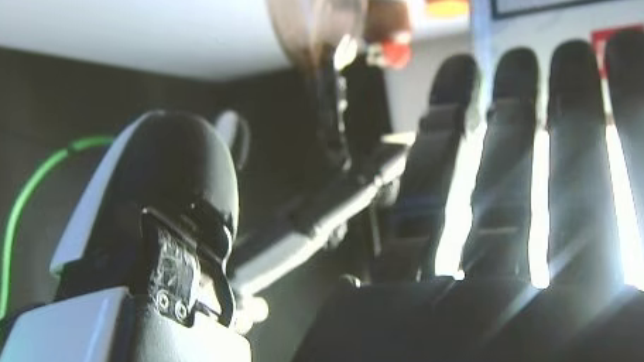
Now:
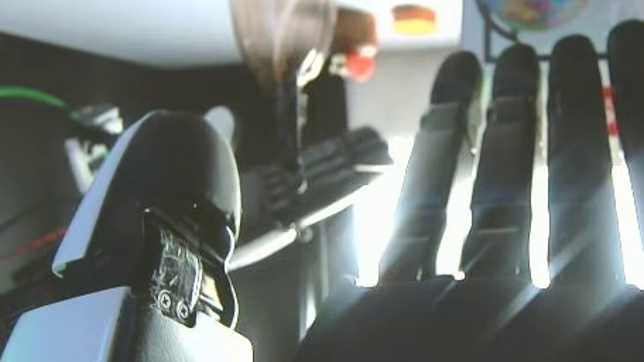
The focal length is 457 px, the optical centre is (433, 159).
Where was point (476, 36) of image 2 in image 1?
out of view
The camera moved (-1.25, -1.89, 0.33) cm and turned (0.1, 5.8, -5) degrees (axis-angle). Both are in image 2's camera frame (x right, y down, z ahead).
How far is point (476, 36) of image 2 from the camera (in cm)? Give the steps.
Same point in image 1: out of view, so can't triangulate
Estimated depth ≈ 22.5 cm
